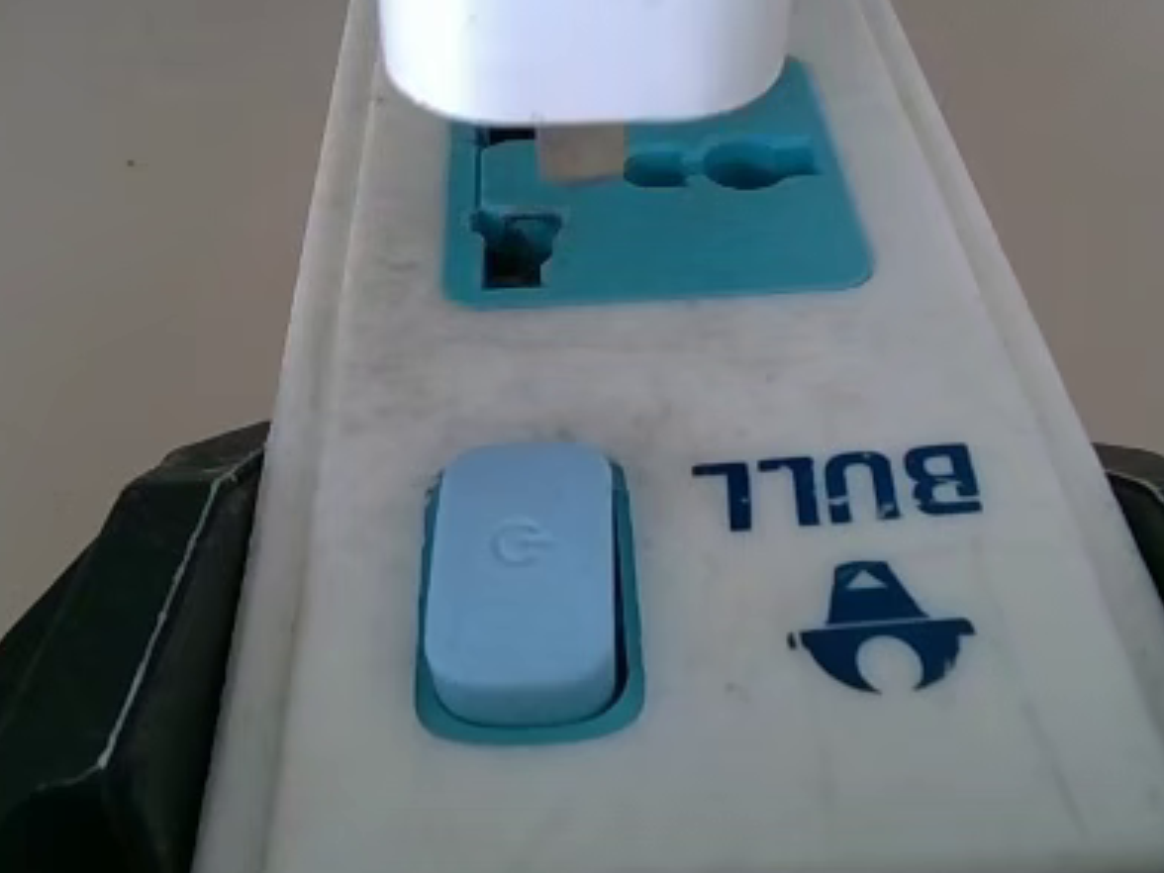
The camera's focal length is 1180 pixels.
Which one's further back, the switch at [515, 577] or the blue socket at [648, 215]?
The blue socket is the more distant one.
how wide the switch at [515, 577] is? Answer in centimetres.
Approximately 1.1 cm.
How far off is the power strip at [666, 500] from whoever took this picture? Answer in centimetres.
Looks like 7.6 cm.
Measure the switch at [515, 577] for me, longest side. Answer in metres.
Probably 0.017 m.
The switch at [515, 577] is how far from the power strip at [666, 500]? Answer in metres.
Estimated: 0.013 m.
